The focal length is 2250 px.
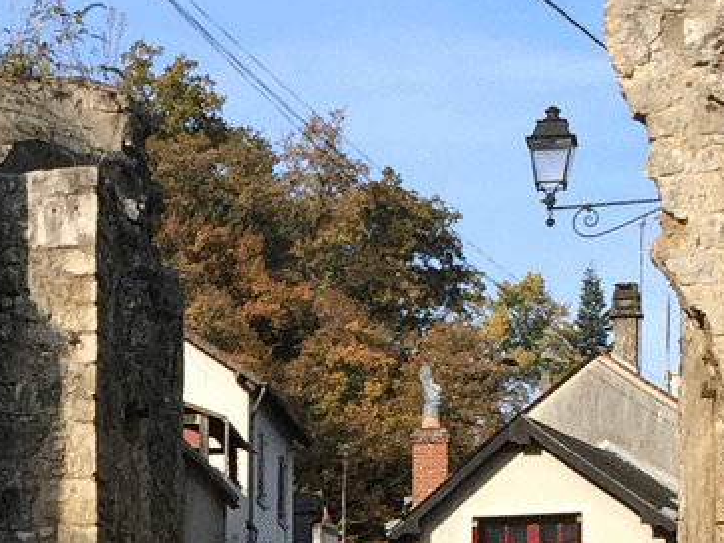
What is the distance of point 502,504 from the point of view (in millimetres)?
33708

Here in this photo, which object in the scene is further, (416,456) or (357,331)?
(357,331)

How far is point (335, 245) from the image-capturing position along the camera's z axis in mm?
53372

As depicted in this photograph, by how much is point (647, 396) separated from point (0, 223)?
70.8 ft

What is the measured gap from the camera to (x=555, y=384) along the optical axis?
37.5 m

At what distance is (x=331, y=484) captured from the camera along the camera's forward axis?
189 ft

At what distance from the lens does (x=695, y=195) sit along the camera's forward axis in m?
14.3

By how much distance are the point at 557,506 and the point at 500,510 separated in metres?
0.89

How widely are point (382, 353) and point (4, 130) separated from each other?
35437 mm

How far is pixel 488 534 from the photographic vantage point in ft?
111

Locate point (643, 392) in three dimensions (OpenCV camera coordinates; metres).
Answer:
(4.51, 1.95, 36.29)

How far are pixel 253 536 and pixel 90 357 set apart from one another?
28665 mm

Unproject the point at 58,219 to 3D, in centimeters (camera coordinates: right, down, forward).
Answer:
(-215, -37, 1590)

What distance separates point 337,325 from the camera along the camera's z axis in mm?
52473

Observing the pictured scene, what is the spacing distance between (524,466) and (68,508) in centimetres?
1878

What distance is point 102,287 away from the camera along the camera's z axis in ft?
52.2

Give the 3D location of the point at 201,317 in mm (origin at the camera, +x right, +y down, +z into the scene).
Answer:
(-3513, 1004, 49298)

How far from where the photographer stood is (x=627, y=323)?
4162 centimetres

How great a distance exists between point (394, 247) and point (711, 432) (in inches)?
1534
